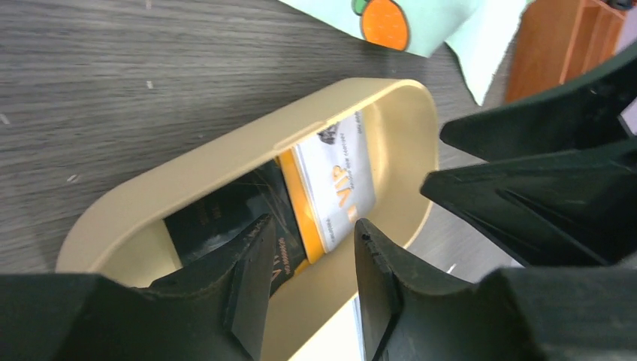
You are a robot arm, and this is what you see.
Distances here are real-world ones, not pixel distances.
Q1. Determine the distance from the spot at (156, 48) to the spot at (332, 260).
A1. 0.140 m.

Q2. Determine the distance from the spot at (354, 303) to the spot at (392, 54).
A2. 0.169 m.

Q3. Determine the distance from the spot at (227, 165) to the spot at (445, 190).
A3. 0.107 m.

